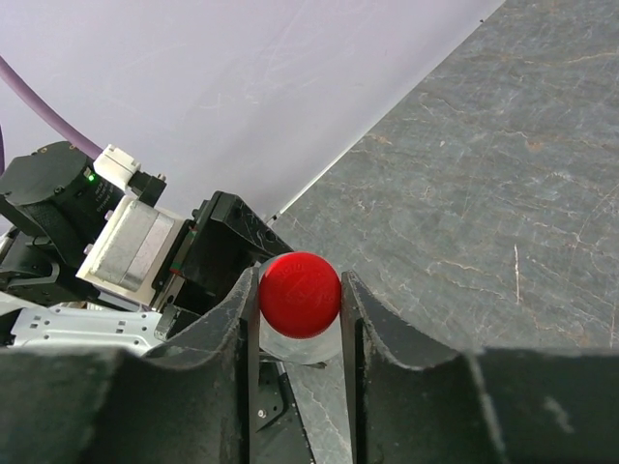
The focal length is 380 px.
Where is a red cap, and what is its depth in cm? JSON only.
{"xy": [300, 295], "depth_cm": 13.3}
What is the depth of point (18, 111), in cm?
55.5
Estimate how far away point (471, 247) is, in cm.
44.5
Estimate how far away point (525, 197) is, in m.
0.433
